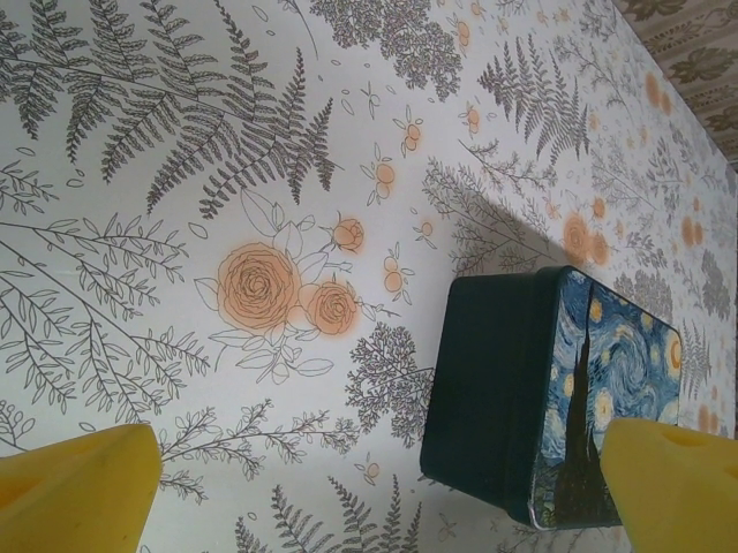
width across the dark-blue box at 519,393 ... 0.126 metres
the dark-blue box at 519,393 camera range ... 0.221 metres
